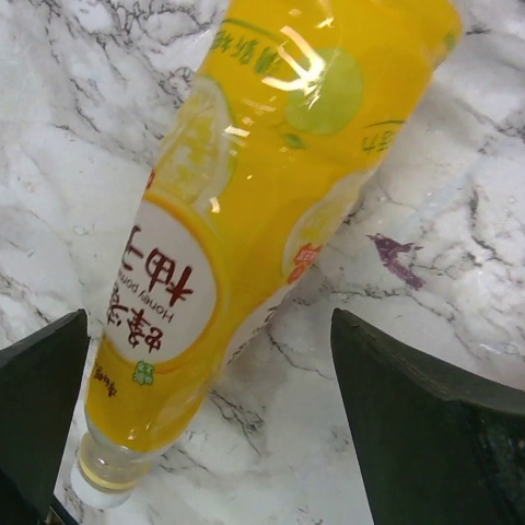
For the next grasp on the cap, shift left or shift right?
left
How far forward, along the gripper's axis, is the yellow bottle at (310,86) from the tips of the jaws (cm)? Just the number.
1.9
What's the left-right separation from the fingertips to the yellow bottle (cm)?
2.7 to the right
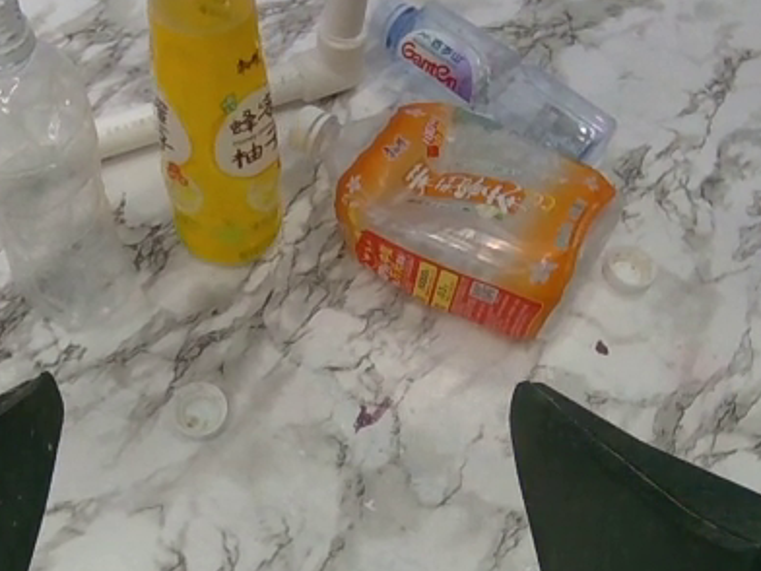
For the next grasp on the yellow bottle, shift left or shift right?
left
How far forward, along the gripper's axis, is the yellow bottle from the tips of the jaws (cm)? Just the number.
22.0
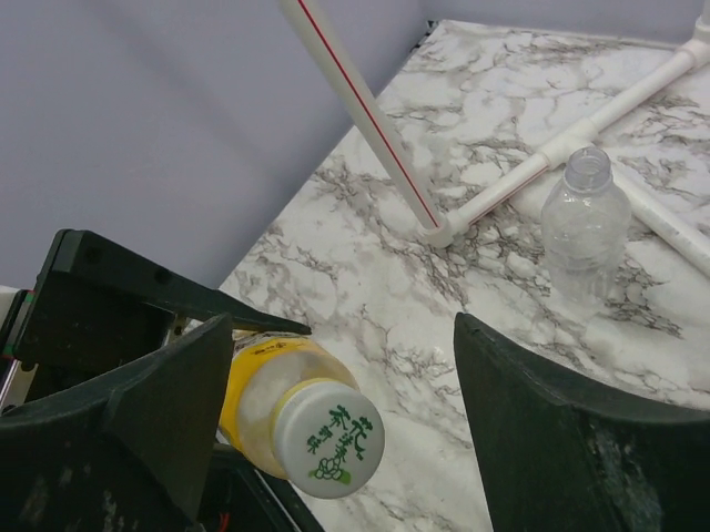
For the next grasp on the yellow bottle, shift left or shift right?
left
